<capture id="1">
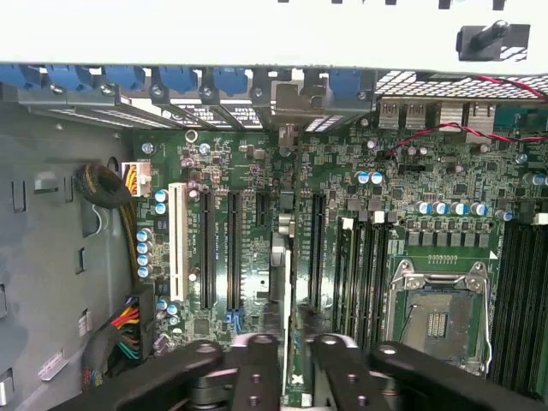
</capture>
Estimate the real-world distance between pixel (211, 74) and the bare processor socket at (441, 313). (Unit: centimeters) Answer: About 23.9 centimetres apart.
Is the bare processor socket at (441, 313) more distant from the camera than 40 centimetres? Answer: No
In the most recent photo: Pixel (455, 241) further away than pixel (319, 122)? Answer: Yes
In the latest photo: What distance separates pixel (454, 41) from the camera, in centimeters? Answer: It's 9.1 centimetres away.
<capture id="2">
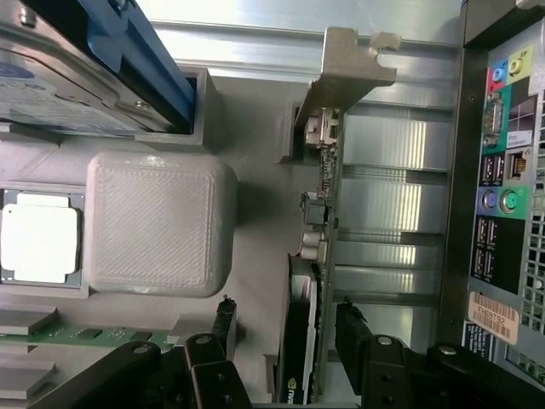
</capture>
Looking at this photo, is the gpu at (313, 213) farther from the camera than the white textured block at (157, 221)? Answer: Yes
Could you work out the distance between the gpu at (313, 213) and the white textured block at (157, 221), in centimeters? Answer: Straight line: 8.2 centimetres.
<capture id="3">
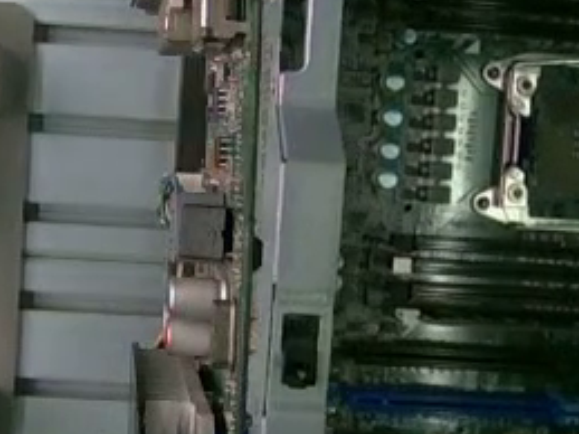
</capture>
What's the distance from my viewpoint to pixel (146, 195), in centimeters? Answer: It's about 39.0 centimetres away.
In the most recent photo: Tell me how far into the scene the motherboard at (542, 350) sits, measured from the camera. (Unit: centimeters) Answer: That's 40.7 centimetres.
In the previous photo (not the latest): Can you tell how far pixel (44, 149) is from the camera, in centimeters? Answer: Close to 19.8 centimetres.
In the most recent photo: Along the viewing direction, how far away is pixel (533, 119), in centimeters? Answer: I'd say 40.0 centimetres.
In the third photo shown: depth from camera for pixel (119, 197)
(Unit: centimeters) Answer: The camera is 38.8 centimetres from pixel (119, 197).
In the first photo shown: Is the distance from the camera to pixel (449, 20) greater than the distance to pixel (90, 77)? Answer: No
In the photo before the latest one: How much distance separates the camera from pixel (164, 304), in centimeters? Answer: That's 20.5 centimetres.
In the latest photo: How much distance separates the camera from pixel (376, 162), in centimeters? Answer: Its depth is about 38.9 centimetres.
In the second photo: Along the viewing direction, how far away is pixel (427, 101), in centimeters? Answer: Approximately 21.1 centimetres.
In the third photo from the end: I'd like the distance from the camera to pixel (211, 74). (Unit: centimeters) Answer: About 12.9 centimetres from the camera.
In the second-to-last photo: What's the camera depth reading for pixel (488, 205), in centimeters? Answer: Around 18.7 centimetres.
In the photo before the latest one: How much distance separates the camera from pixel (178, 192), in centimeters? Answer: Around 6.4 centimetres.
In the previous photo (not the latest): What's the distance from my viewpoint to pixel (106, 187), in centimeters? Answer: The depth is 6.4 centimetres.
